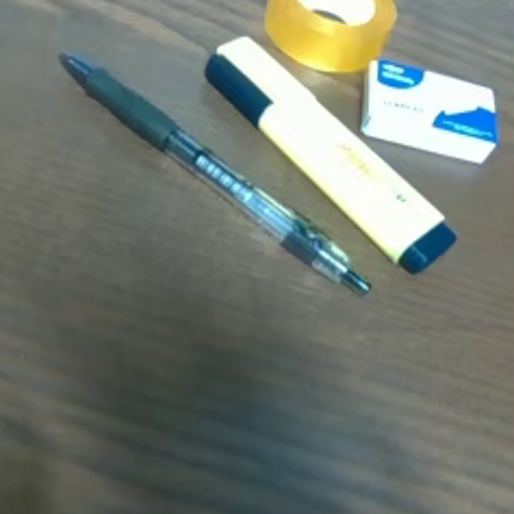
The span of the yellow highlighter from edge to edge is 2.3 cm.
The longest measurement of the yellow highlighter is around 11.6 cm.
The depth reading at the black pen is 25.4 cm.
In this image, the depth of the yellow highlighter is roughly 25.5 cm.
